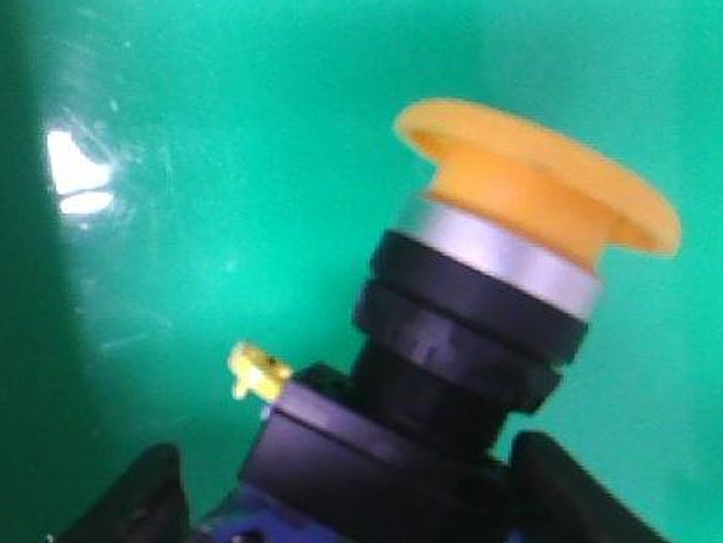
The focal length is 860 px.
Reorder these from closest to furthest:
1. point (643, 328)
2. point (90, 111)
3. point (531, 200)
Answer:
point (531, 200) < point (90, 111) < point (643, 328)

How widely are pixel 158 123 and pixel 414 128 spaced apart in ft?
0.198

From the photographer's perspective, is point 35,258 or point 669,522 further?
point 669,522

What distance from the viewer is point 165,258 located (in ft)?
0.508

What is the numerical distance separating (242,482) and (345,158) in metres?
0.073

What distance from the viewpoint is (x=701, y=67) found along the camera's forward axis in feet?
0.550

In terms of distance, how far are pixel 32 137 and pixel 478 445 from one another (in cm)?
9.4

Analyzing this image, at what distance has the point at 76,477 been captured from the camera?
158 millimetres

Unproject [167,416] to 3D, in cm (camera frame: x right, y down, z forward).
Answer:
(-3.6, 2.7, 15.9)

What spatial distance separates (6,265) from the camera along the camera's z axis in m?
0.150

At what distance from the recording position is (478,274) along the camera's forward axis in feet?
0.326

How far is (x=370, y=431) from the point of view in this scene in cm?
9.8

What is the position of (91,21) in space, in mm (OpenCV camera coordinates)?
(-46, -42, 146)

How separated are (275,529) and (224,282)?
0.067 m

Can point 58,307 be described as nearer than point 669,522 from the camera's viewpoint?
Yes

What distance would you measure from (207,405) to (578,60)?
3.73 inches

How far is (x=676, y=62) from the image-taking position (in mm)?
167

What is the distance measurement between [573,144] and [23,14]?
96 mm

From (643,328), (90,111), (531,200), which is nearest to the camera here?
(531,200)

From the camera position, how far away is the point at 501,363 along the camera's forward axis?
100 mm

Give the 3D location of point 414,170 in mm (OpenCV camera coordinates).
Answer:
(10, -19, 160)

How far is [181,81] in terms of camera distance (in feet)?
0.494
